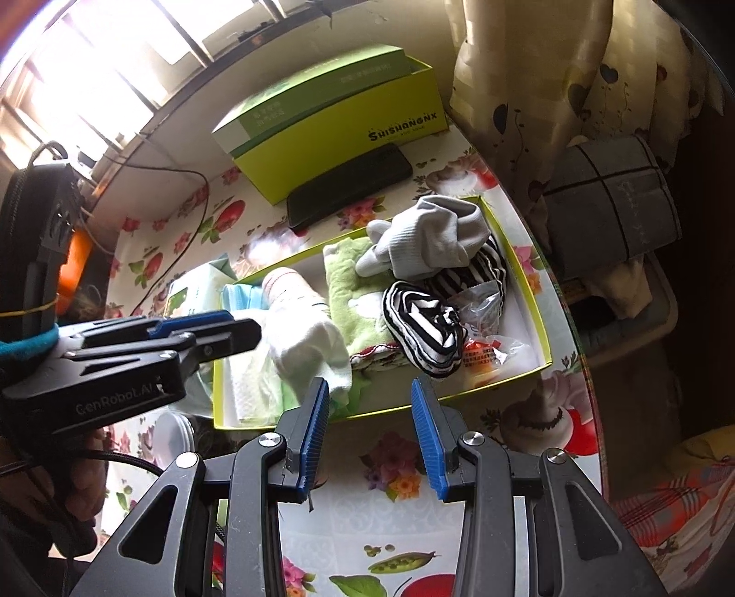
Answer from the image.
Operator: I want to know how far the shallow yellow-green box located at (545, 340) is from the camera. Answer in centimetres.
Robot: 15.7
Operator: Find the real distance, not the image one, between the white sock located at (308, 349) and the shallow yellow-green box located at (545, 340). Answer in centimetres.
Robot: 15.3
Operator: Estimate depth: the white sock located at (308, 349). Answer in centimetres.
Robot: 17.2
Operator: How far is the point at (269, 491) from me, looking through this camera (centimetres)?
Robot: 6.4
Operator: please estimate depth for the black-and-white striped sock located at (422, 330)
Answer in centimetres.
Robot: 16.5
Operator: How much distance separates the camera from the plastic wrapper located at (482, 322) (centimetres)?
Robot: 18.3
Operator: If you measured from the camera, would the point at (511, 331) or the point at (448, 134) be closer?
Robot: point at (511, 331)
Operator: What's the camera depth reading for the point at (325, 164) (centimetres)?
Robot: 33.5
